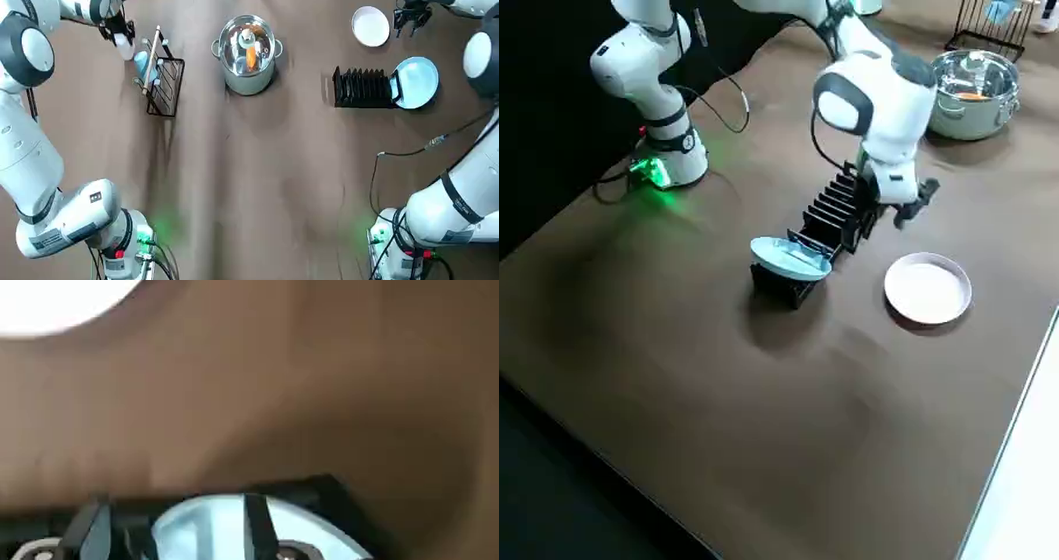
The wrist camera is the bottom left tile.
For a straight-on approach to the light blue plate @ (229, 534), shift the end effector 0.025 metres right and 0.073 metres down.
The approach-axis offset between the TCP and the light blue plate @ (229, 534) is 0.122 metres.
